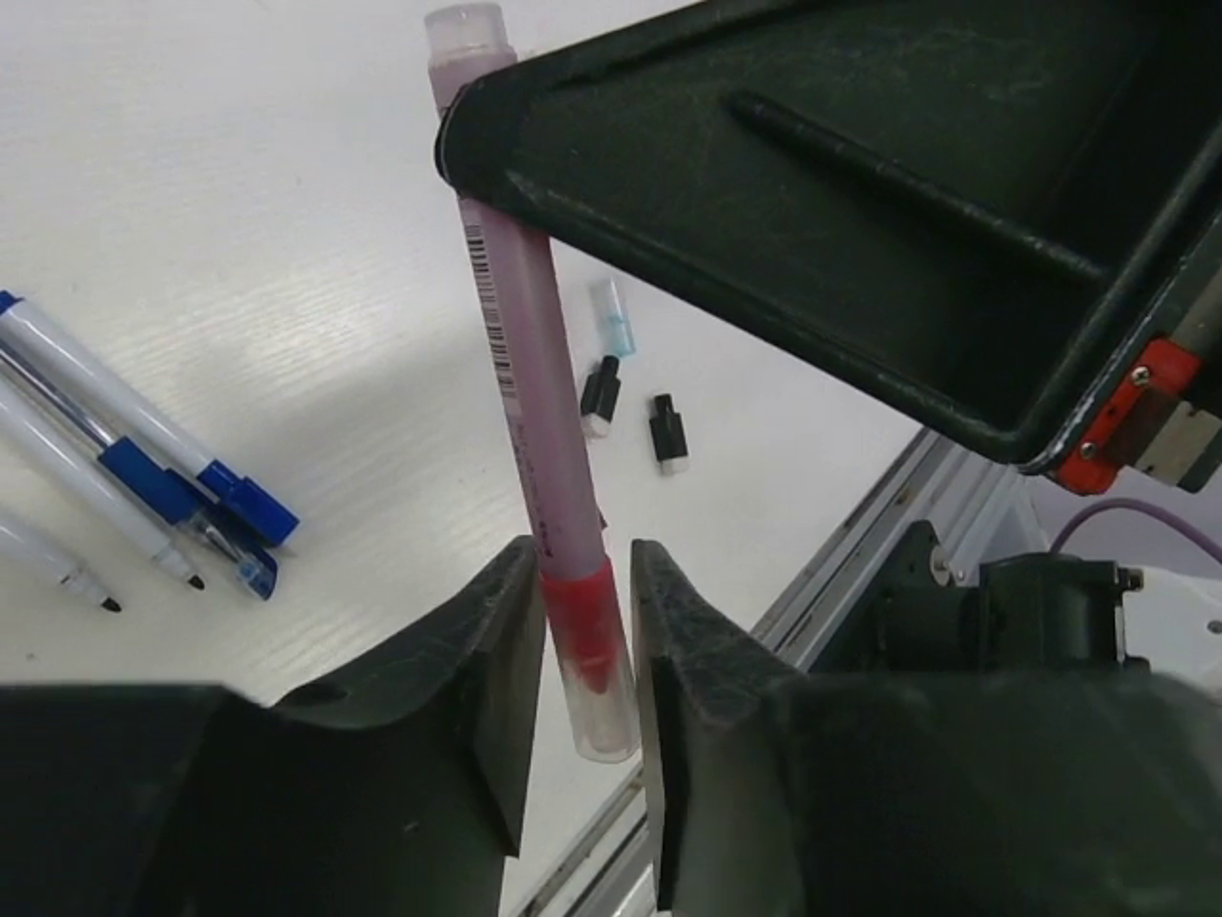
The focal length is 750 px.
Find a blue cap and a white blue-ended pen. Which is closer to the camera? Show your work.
Blue cap: pixel (239, 495), depth: about 23.6 cm
White blue-ended pen: pixel (23, 425), depth: about 20.9 cm
Comparison: 20.9 < 23.6
Closer: white blue-ended pen
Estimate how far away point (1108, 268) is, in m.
0.09
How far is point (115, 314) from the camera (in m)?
0.23
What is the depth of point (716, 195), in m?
0.09
